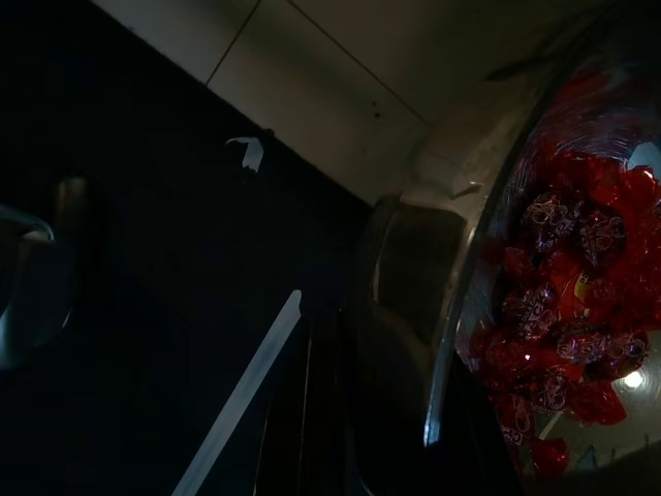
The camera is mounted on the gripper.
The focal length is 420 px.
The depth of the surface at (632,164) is 172mm.
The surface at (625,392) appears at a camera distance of 189mm.
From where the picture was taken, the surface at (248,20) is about 636mm away.
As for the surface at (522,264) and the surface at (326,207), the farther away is the surface at (326,207).
